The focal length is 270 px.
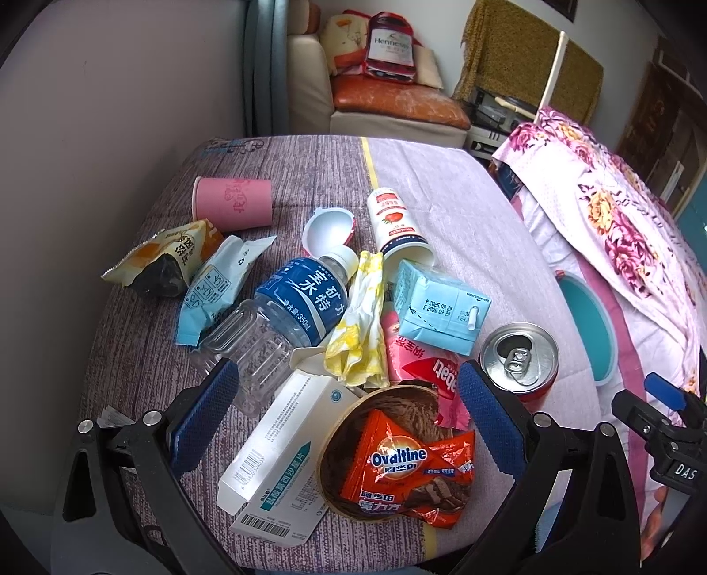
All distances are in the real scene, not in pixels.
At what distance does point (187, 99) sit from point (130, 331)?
0.591 metres

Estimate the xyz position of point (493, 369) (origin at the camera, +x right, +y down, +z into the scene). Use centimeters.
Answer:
(8.9, 4.9, 14.1)

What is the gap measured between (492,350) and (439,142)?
1209 millimetres

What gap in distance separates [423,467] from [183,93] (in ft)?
2.552

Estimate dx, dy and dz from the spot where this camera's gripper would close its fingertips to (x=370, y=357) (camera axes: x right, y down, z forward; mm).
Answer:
(15, 6, 26)

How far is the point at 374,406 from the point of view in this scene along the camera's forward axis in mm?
170

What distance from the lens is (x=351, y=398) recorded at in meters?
0.177

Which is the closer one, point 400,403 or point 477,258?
point 400,403

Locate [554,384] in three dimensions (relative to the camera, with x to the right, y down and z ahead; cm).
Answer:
(22.8, 10.5, 21.6)

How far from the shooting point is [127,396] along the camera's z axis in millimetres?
174

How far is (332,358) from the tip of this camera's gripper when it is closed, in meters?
0.020

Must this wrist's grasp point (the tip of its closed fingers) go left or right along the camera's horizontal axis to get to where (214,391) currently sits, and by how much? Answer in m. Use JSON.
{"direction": "left", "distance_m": 0.047}

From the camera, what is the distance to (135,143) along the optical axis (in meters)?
0.322

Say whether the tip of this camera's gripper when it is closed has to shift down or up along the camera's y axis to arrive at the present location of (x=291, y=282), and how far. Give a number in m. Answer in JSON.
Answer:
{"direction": "up", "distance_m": 0.038}

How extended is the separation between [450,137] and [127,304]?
130.2 cm

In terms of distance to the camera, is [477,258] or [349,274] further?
[477,258]

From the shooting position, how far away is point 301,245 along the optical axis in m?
0.292

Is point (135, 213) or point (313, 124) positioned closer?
point (135, 213)

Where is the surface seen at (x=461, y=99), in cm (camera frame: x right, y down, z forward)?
(74.0, -120.2, 130.8)

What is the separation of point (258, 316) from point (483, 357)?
0.492ft

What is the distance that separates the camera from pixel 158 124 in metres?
0.380

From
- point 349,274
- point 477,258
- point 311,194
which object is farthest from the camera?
point 311,194

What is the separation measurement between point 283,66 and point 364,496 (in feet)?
3.754

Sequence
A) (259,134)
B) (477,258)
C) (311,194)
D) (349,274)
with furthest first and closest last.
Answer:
(259,134) > (311,194) > (477,258) > (349,274)

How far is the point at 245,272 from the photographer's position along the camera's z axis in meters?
0.229

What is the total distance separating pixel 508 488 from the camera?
15.5cm

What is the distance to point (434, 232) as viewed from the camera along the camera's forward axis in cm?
32.2
